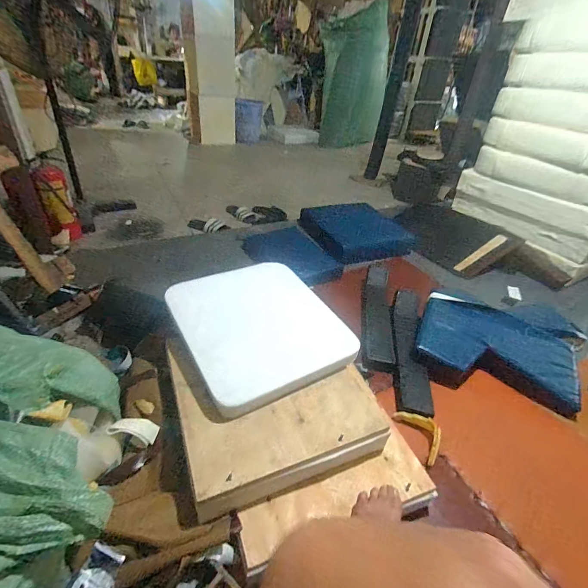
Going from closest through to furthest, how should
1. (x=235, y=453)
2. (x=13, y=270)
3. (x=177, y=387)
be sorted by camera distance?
(x=235, y=453)
(x=177, y=387)
(x=13, y=270)

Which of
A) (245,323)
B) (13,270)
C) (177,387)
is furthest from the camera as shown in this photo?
(13,270)

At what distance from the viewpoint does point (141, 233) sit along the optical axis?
1991mm

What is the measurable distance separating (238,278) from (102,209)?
1.40 meters

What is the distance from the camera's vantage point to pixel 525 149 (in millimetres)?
1744

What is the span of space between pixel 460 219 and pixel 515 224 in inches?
17.18

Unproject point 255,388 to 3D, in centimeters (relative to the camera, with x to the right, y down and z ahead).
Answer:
(-9.8, 24.4, 86.1)

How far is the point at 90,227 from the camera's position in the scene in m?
1.89

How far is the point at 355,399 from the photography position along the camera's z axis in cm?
87.3

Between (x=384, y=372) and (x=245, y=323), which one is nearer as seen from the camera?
(x=245, y=323)

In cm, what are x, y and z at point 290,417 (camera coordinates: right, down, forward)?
(-0.9, 30.3, 82.1)

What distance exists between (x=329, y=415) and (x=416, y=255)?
142.3 centimetres

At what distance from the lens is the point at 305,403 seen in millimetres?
859

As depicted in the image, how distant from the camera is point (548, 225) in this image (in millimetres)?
1721

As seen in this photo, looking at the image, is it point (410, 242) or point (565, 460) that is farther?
point (410, 242)

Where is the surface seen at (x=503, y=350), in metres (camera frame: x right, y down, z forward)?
(0.759, 0.205, 1.212)

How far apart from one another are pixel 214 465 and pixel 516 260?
1.89m

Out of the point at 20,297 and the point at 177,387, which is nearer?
the point at 177,387

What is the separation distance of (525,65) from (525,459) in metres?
1.95

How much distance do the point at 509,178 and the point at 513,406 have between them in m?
1.32

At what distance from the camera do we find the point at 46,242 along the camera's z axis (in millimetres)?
1872

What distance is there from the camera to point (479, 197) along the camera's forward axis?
6.314 feet

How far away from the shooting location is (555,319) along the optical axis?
144.4cm
